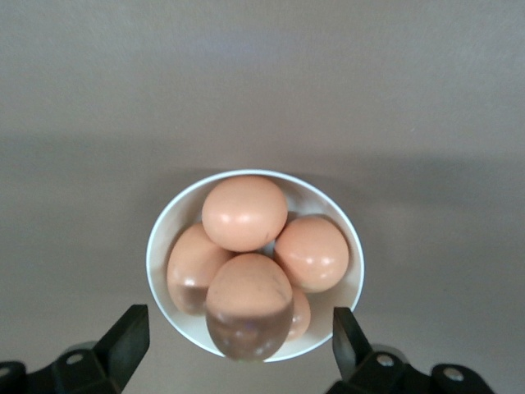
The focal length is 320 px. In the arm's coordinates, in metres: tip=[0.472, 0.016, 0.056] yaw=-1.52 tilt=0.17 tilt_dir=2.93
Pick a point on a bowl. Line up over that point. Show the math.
Bowl: at (160, 238)
Spot straight below the gripper: (243, 313)
Error right in the picture ≈ -0.047 m
Error up in the picture ≈ 0.032 m
Picture right, in the arm's axes = (cos(yaw), sin(yaw)) = (cos(-1.52), sin(-1.52)) = (0.051, -0.999)
Picture up, in the arm's axes = (-sin(yaw), cos(yaw)) = (0.999, 0.051)
Move = error right × picture right + error up × picture up = -0.047 × (0.051, -0.999) + 0.032 × (0.999, 0.051) = (0.030, 0.049) m
Target = tip + move = (0.472, 0.016) + (0.030, 0.049) = (0.502, 0.065) m
Distance to move = √(0.030² + 0.049²) = 0.057 m
Lined up before moving (within 0.02 m)? 0.057 ≥ 0.02, so no
